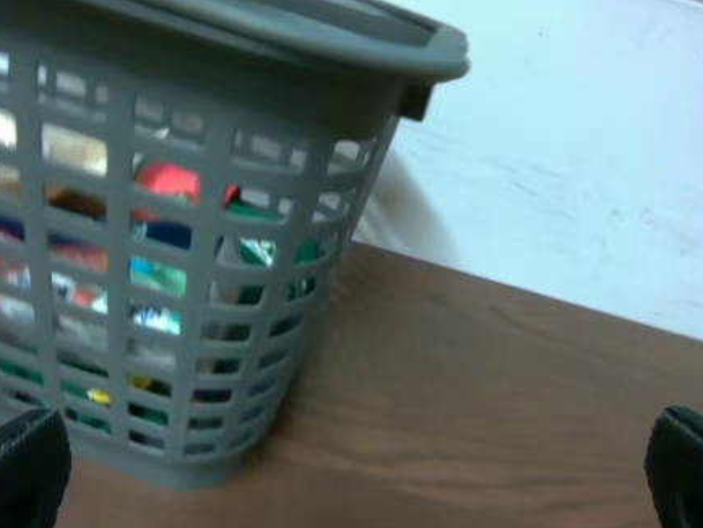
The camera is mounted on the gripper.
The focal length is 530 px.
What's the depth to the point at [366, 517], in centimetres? Around 33.9 centimetres
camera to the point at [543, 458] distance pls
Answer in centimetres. Around 42.5 centimetres
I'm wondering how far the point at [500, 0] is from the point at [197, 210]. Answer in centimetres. Around 47.1 centimetres
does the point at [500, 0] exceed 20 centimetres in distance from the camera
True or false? True
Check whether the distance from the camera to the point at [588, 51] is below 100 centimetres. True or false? True
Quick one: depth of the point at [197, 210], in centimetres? Around 20.1 centimetres
